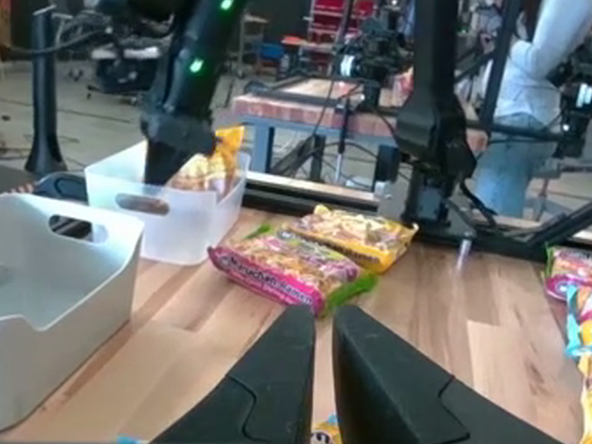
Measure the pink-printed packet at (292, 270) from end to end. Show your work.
True span ≈ 13.5 cm
Opposite edges: (226, 244), (355, 295)
Span in the image = √((355 - 226)² + (295 - 244)²) = 139 px
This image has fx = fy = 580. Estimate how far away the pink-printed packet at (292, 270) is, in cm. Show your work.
Depth = focal length × true span / span in the image = 580 × 13.5 / 139 = 56.3 cm
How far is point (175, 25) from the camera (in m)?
0.489
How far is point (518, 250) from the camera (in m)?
0.717
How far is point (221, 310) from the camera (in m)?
0.512
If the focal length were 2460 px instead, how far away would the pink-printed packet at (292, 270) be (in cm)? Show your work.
Depth = focal length × true span / span in the image = 2460 × 13.5 / 139 = 238.9 cm
